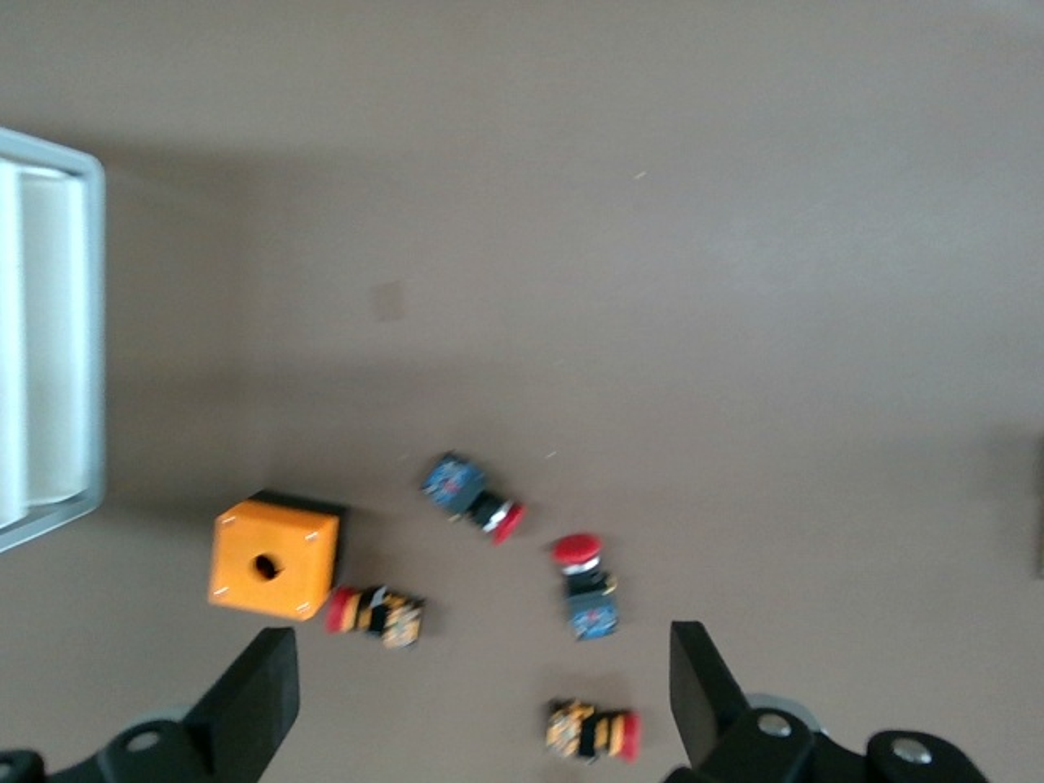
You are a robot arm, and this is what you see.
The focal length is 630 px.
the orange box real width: 9.1 centimetres
